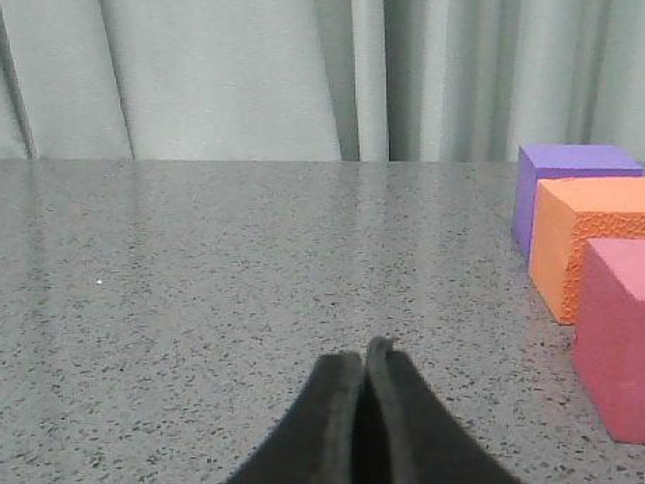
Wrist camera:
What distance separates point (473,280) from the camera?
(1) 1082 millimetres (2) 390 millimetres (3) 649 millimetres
2
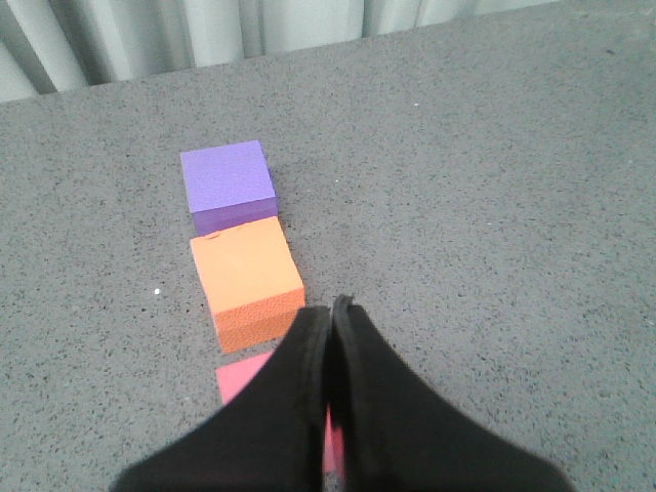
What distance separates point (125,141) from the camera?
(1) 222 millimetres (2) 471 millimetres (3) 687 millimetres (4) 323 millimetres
2
